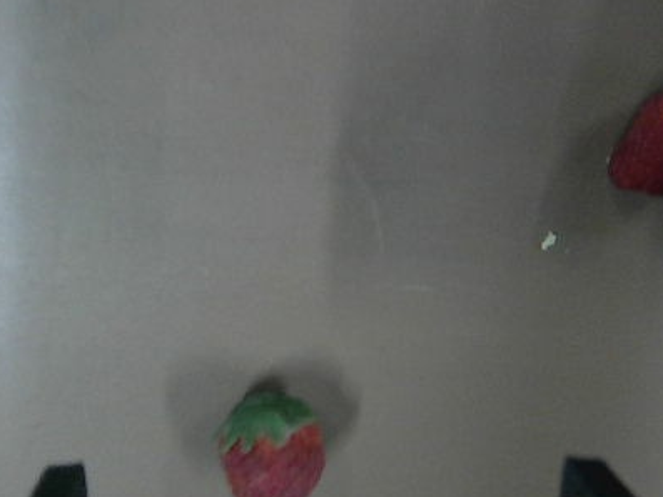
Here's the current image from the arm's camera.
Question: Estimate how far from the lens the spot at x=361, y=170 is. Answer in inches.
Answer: ~8.0 in.

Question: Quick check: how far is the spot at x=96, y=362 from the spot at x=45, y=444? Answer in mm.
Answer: ~30 mm.

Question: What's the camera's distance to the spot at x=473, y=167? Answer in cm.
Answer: ~20.7 cm.

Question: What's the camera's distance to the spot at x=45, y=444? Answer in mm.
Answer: ~222 mm.

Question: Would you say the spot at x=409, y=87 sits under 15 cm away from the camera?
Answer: Nope.

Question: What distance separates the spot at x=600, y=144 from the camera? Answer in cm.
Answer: ~20.8 cm.

